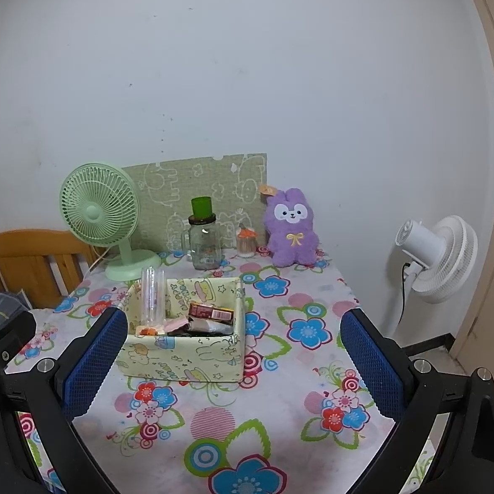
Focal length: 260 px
### Seen from the camera, does reaching the purple plush toy located at (287,219) from its left put the hand between the white floor fan located at (443,253) and the purple plush toy located at (287,219)?
no

### Reading across the image the way English is read, which one comes later, the purple plush toy located at (287,219) or the white floor fan located at (443,253)?
the white floor fan

